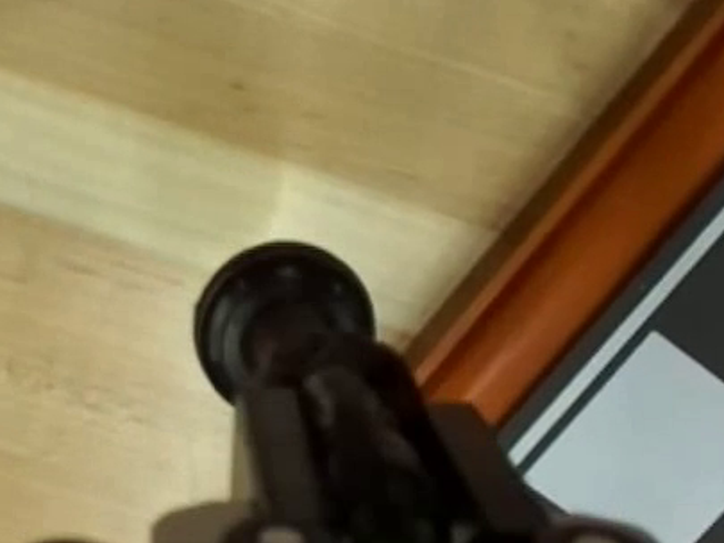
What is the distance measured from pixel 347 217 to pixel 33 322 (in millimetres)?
69

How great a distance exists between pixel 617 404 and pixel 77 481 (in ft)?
0.375

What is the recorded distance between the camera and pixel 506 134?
0.279 meters

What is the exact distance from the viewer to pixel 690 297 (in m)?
0.276

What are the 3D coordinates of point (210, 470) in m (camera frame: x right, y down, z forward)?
(-0.033, 0.044, 0.286)

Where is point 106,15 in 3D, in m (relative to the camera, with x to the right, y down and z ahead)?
(-0.050, -0.051, 0.257)

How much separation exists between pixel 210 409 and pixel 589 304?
8.1cm

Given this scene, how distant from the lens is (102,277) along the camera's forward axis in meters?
0.270

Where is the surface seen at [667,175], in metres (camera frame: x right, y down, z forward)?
(0.058, -0.018, 0.271)

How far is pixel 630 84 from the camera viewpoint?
281 millimetres

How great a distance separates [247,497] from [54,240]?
0.132 m

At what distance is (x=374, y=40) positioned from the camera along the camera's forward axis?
0.883 ft

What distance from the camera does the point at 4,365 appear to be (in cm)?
27.0

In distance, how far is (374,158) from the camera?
0.903 feet

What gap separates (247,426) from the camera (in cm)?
15.8

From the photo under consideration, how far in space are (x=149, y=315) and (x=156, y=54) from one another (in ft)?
0.178

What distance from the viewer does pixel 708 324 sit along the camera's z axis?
0.913ft
